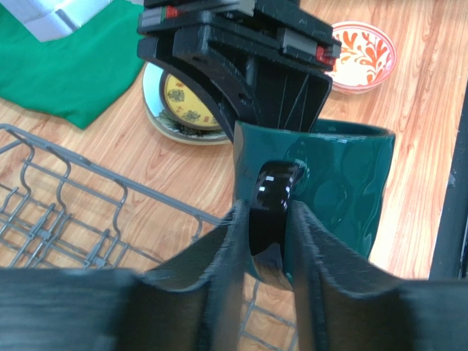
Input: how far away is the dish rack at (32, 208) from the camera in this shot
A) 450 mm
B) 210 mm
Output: A
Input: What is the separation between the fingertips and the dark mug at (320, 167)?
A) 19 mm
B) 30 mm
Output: B
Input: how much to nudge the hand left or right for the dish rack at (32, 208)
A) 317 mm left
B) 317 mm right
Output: A
